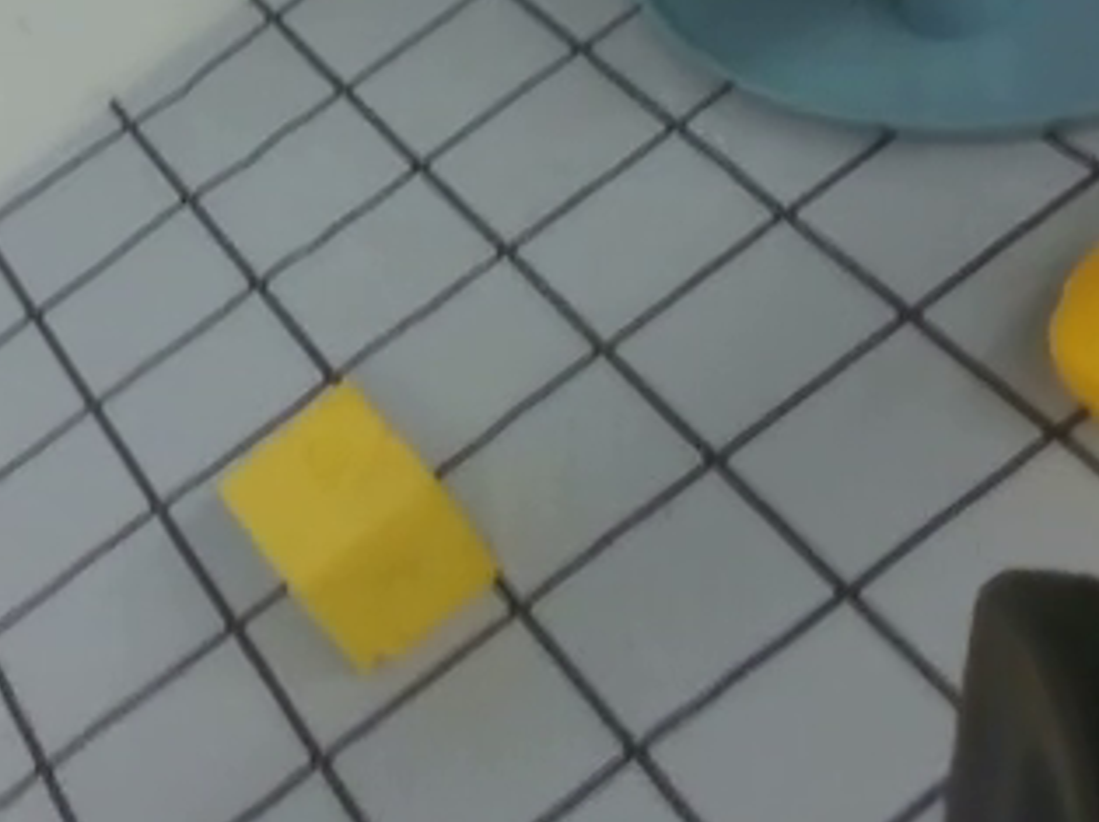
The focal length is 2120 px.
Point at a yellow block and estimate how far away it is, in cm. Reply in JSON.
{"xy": [334, 498], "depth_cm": 39.9}
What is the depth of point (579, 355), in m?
0.446
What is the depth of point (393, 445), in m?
0.401
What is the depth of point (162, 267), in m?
0.518
